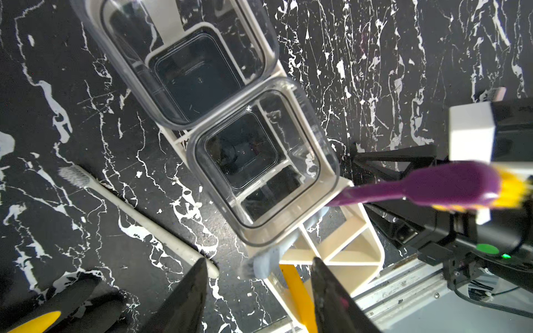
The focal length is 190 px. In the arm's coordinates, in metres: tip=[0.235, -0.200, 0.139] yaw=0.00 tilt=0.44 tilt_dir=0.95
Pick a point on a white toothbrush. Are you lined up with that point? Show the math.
White toothbrush: at (80, 178)
Spot straight below the gripper: (254, 250)
Error right in the image ~ -0.137 m
Error up in the image ~ 0.028 m
Image right, in the arm's axes = (cos(yaw), sin(yaw)) = (cos(0.00), sin(0.00)) = (1.000, 0.000)
Image up, in the arm's axes = (-sin(yaw), cos(yaw)) = (0.000, 1.000)
Move = error right * image right + error up * image up = -0.137 * (1.000, 0.000) + 0.028 * (0.000, 1.000) = (-0.137, 0.028) m
Goal = tip + move = (0.235, -0.200) + (-0.137, 0.028) = (0.098, -0.172) m
Length of the move = sqrt((-0.137)**2 + 0.028**2) = 0.140 m
Lined up (within 0.02 m)? 0.140 >= 0.02, so no
